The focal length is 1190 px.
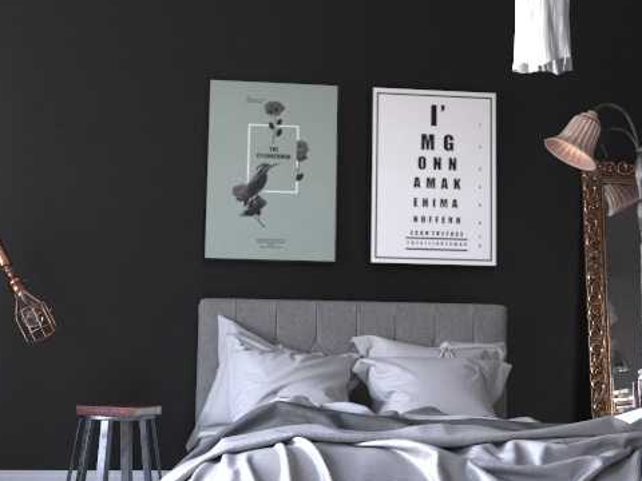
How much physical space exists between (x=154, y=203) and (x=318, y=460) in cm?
296

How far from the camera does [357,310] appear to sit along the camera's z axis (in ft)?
22.4

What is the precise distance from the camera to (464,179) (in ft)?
23.2

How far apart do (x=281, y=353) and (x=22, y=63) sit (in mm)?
2282

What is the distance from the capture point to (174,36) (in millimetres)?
6985

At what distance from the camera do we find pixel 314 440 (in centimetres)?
451

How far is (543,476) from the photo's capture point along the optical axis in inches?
170

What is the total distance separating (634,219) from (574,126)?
1.01 meters

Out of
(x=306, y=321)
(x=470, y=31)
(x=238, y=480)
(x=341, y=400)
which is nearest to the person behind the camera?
(x=238, y=480)

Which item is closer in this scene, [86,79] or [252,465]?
[252,465]

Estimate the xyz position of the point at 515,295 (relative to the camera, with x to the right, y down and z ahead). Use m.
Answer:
(1.17, 0.33, 7.12)

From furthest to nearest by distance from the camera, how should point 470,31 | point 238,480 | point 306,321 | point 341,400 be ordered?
point 470,31
point 306,321
point 341,400
point 238,480

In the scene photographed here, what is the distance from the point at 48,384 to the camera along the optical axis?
6726 mm

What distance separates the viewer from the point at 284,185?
6.94 meters

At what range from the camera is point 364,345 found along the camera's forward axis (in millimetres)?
6732

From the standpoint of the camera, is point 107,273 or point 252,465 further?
point 107,273

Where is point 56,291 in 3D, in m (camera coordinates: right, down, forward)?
(-1.50, 0.29, 6.77)

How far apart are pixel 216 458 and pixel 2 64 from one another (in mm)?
3288

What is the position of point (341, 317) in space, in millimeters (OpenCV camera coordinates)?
(119, 438, 6805)

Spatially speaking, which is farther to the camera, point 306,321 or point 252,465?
point 306,321

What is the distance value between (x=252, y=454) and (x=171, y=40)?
3.31 metres

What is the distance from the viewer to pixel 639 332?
7.08 m

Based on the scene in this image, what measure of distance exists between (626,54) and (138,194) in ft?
10.3
